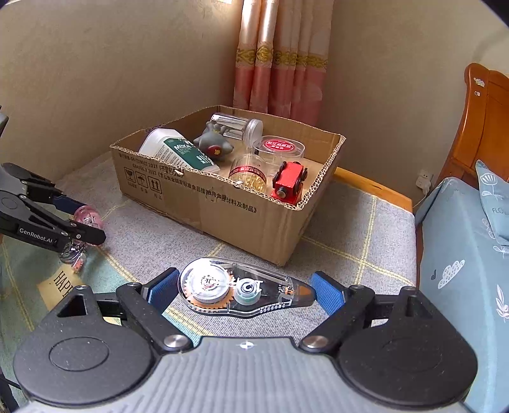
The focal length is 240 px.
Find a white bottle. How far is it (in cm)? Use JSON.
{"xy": [171, 149], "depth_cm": 23.8}
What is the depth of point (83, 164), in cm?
38.5
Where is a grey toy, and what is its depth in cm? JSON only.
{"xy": [213, 143], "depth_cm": 33.1}
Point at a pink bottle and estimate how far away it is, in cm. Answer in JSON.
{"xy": [90, 218], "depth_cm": 23.2}
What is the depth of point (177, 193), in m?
0.244
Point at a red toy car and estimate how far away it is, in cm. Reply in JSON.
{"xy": [288, 182], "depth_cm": 24.3}
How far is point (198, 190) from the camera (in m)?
0.224
